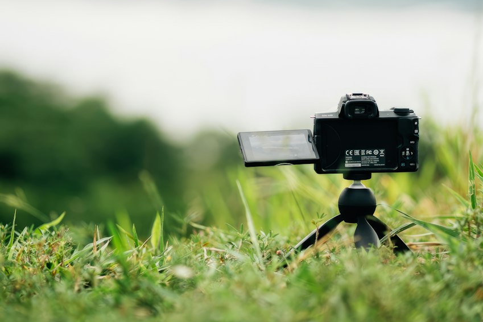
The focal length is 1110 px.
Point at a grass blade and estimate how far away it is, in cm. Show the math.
Location: (250, 225)
Endpoints: (238, 181), (260, 262)
Size in pixels = √((260 - 238)² + (262 - 181)²) = 84 px
Physical size ≈ 9.6 cm
Depth = focal length · physical size / size in pixels = 1110 · 9.6 / 84 = 126.9 cm
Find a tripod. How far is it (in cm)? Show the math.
Location: (353, 212)
Endpoints: (285, 258), (374, 212)
Size in pixels = √((374 - 285)² + (258 - 212)²) = 100 px
Physical size ≈ 11.1 cm
Depth = focal length · physical size / size in pixels = 1110 · 11.1 / 100 = 123.2 cm
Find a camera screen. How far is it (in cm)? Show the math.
Location: (277, 147)
Endpoints: (240, 147), (314, 147)
Size in pixels = 314 - 240 = 74 px
Physical size ≈ 8.1 cm
Depth = focal length · physical size / size in pixels = 1110 · 8.1 / 74 = 121.5 cm
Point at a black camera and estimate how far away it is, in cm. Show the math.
Location: (343, 140)
Endpoints: (240, 148), (418, 135)
Size in pixels = √((418 - 240)² + (148 - 135)²) = 178 px
Physical size ≈ 19.9 cm
Depth = focal length · physical size / size in pixels = 1110 · 19.9 / 178 = 124.1 cm
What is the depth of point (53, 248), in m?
1.266
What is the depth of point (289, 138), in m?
1.218
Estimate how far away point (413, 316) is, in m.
1.002
